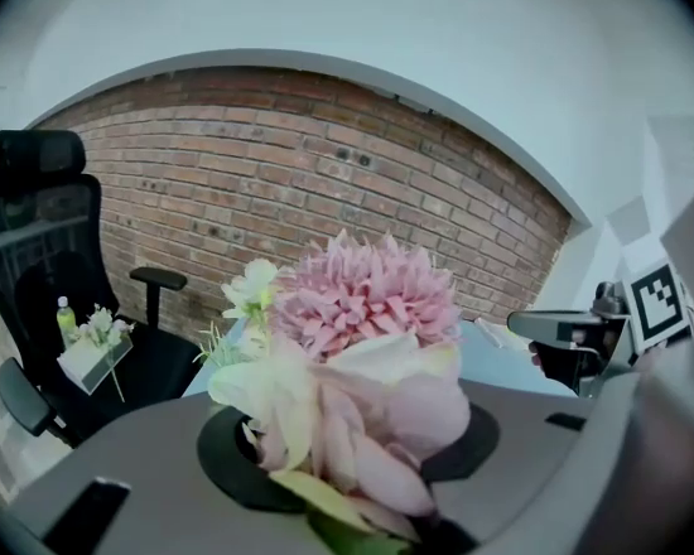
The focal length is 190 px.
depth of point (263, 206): 57.5 cm
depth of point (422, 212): 60.0 cm
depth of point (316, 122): 48.5 cm
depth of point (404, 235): 62.8 cm
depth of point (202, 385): 22.8 cm
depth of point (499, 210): 59.5 cm
